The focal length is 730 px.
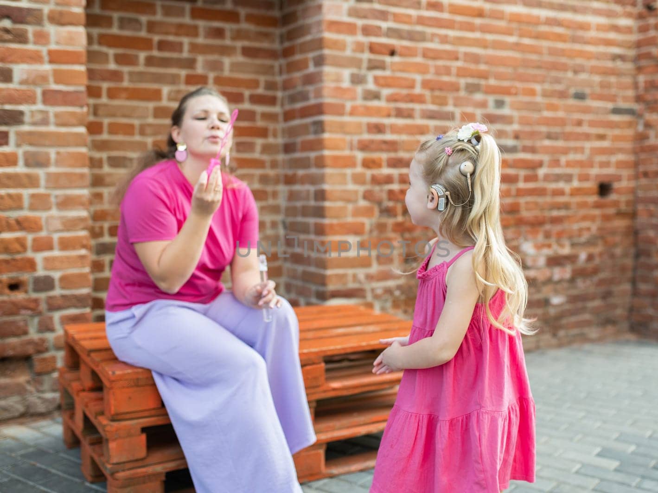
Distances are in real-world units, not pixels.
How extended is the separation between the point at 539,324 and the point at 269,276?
1898mm

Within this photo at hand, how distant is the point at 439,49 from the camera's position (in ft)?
14.3

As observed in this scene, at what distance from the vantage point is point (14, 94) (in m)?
3.30

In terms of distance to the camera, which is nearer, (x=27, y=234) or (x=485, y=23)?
(x=27, y=234)

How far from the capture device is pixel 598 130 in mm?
5086

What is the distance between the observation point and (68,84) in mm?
3402

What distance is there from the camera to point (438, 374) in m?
1.92

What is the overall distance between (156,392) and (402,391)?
949 millimetres

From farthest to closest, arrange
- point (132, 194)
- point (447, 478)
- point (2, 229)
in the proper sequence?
point (2, 229)
point (132, 194)
point (447, 478)

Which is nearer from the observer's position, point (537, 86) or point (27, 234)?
point (27, 234)

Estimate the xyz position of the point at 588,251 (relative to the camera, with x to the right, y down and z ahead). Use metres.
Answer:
(1.82, 0.04, 5.12)

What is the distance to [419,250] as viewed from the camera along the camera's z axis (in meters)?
4.36

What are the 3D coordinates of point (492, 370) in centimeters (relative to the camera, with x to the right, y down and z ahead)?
(43, 33, 191)

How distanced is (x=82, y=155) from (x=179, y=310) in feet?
4.14

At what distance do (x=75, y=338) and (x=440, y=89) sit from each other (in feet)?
8.44

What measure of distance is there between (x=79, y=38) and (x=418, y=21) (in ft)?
6.29

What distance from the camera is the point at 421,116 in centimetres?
434

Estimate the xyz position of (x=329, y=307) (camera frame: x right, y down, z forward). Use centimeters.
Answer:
(0, 31, 370)

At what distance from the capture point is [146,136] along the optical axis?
395 centimetres

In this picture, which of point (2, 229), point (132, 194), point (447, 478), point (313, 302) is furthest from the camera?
point (313, 302)

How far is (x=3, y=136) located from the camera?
10.8ft

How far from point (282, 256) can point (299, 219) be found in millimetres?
298
